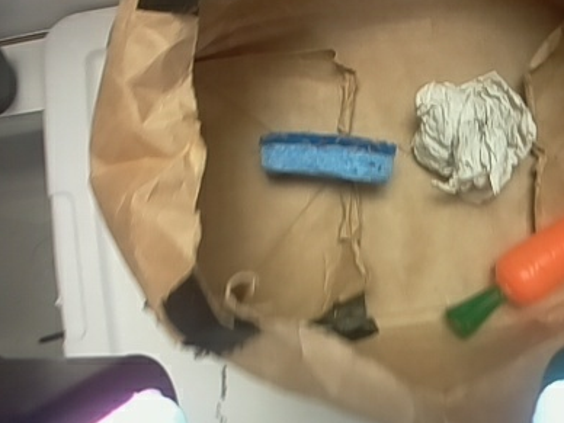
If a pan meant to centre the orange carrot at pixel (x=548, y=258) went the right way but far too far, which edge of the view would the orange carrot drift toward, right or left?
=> left
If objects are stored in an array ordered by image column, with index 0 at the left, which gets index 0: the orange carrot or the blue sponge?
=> the blue sponge
